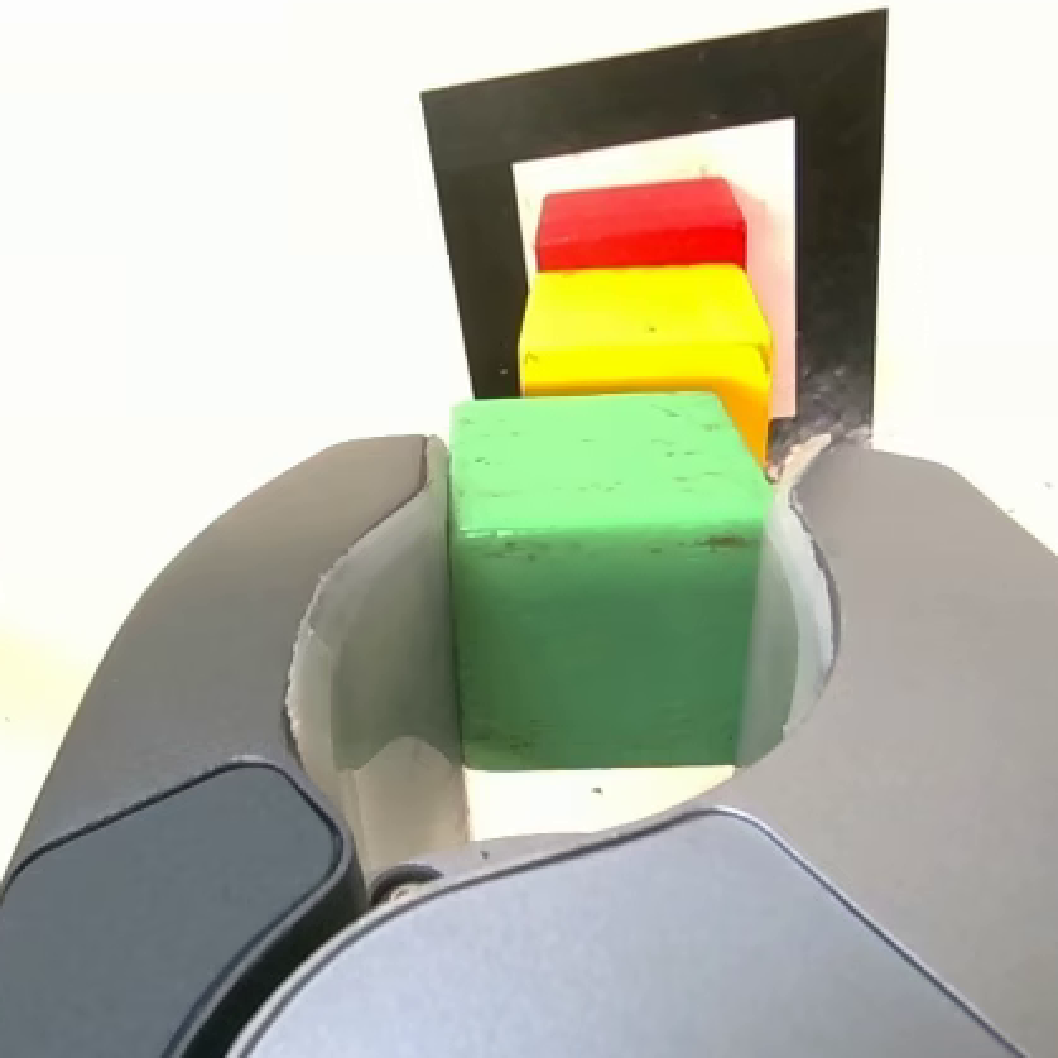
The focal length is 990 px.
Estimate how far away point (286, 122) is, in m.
0.22
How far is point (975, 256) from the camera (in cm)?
22.0
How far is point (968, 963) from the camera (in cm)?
5.3
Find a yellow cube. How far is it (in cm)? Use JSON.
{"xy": [604, 329], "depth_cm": 16.3}
